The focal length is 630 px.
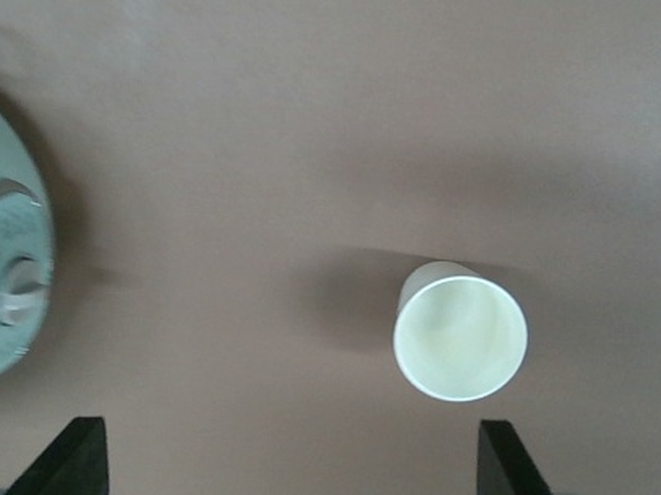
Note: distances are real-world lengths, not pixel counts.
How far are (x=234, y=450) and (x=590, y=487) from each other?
270 millimetres

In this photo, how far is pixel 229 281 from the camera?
0.451 m

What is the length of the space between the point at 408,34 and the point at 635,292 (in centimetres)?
24.3

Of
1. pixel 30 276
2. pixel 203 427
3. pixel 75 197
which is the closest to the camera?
pixel 30 276

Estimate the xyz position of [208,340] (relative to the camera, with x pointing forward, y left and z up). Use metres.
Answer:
(0.461, 0.088, -0.067)

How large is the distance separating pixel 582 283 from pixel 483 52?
17.7 centimetres

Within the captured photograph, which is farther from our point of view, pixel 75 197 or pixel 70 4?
pixel 75 197

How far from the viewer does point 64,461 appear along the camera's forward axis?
0.131 metres

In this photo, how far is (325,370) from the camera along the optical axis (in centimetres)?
46.5

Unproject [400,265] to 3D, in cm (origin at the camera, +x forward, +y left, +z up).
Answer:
(44.8, -4.9, -1.2)

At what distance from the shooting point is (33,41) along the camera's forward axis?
0.417m

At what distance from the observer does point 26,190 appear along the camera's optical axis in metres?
0.381

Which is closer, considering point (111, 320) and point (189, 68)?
point (189, 68)

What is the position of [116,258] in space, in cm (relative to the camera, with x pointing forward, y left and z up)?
(44.9, 15.3, -0.8)

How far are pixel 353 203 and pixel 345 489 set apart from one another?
219 millimetres

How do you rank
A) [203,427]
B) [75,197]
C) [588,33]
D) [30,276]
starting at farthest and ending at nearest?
[203,427] → [75,197] → [588,33] → [30,276]

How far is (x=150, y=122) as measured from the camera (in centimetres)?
42.8

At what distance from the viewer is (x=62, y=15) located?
1.355ft

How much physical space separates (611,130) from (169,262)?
0.320 metres

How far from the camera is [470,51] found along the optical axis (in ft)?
1.361

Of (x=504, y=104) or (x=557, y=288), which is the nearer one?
(x=504, y=104)

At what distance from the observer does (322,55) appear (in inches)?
16.41

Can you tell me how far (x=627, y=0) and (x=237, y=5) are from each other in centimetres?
25.8
